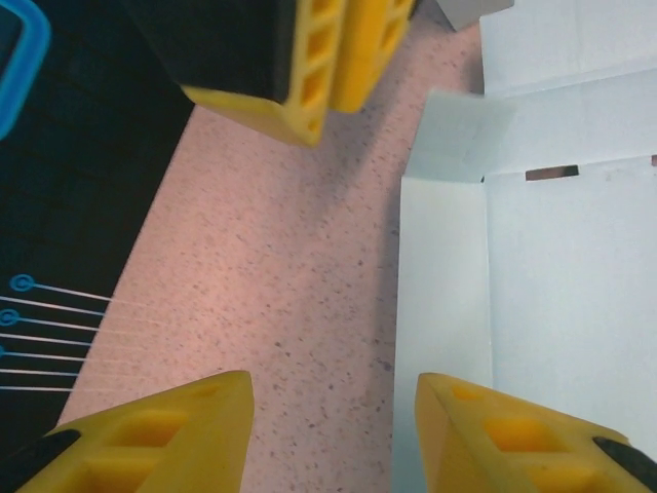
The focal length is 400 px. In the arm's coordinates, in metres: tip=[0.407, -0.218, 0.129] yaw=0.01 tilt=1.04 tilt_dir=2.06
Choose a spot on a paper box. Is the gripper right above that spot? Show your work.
Paper box: pixel (528, 277)
Where the gripper would land: (494, 404)
Gap right in the picture ≈ 0.024 m
Gap up in the picture ≈ 0.053 m
Picture right, in the arm's axes = (cos(yaw), sin(yaw)) = (cos(0.01), sin(0.01)) = (1.000, 0.010)
Picture up, in the arm's axes = (-sin(yaw), cos(yaw)) = (-0.010, 1.000)
Move = gap right * picture right + gap up * picture up = 0.024 * (1.000, 0.010) + 0.053 * (-0.010, 1.000) = (0.023, 0.053) m
Goal = tip + move = (0.407, -0.218) + (0.023, 0.053) = (0.430, -0.165) m
Distance to move = sqrt(0.023^2 + 0.053^2) = 0.058 m
Lined up (within 0.02 m)? 0.058 >= 0.02, so no
